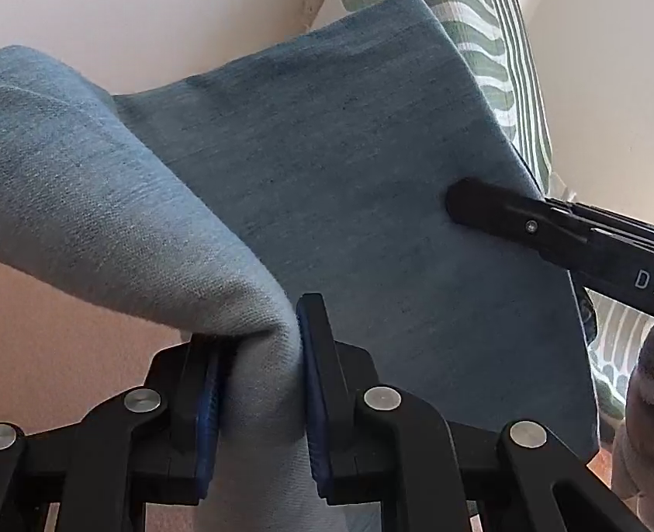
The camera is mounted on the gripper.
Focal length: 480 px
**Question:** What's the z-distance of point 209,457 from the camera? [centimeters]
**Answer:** 7.7 cm

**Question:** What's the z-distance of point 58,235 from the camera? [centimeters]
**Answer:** 8.3 cm

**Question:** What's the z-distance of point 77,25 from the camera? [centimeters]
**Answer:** 30.8 cm

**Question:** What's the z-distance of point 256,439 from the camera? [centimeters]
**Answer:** 9.1 cm

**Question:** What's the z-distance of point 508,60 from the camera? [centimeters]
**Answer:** 69.7 cm

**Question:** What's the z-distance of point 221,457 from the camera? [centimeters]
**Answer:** 9.1 cm

